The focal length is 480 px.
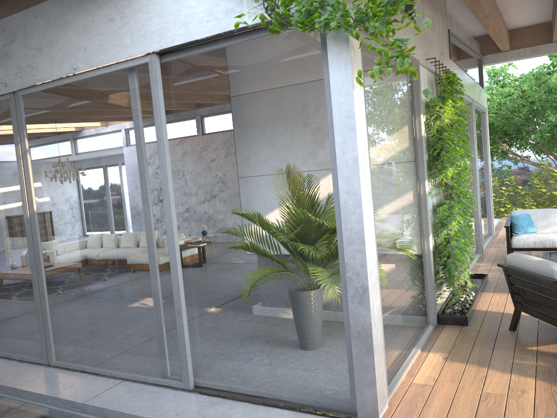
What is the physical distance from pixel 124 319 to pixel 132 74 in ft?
6.90

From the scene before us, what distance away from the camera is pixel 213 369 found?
12.9 ft

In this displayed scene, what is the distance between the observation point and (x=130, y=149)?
4.01m

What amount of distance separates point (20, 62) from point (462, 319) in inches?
195

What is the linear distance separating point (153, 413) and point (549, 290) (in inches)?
129

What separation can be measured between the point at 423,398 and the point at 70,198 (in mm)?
3426

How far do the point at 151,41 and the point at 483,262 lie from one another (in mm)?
6144

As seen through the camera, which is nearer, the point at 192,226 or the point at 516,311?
the point at 192,226

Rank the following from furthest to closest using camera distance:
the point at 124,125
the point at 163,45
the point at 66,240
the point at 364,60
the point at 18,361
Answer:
the point at 18,361, the point at 66,240, the point at 124,125, the point at 163,45, the point at 364,60

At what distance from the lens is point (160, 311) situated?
4.04 m

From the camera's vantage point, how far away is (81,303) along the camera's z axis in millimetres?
4522

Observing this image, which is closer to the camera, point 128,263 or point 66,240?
point 128,263

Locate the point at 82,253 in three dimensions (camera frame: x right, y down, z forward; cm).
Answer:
(-180, 41, 444)

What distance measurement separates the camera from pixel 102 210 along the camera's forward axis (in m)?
4.25

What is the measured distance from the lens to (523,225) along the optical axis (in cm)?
759

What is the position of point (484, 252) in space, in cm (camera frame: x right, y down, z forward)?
(362, 76, 848)

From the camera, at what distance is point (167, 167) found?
3.84 meters

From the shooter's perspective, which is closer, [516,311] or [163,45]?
[163,45]

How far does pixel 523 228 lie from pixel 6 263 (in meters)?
7.15

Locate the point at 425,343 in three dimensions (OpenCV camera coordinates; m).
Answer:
(1.35, 1.23, 4.43)

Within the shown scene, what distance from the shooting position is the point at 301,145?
3.34 meters

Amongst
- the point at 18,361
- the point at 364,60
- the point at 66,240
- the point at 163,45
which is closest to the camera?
the point at 364,60

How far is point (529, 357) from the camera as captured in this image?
394cm
